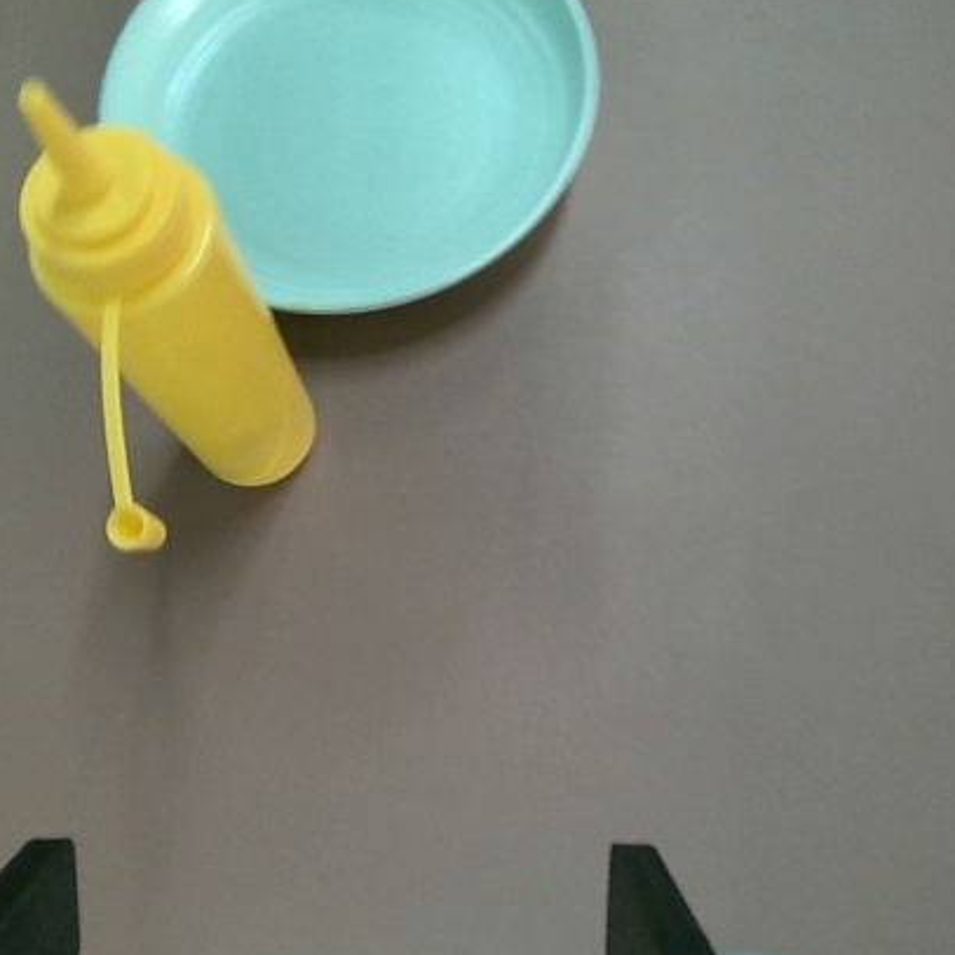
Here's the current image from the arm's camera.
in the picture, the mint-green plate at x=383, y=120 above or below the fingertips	Above.
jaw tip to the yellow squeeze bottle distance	0.138 m.
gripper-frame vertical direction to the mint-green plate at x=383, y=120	Up.
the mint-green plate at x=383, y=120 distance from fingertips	0.314 m.
